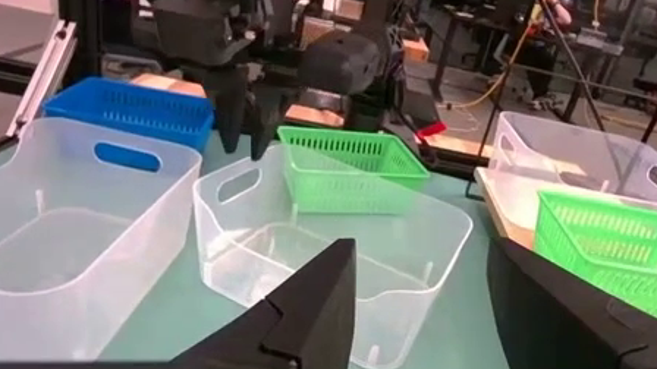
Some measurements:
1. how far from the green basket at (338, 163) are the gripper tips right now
The green basket at (338, 163) is 0.360 m away.
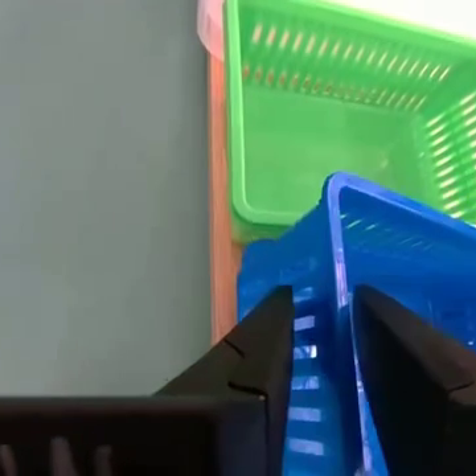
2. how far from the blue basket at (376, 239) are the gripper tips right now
The blue basket at (376, 239) is 0.053 m away.
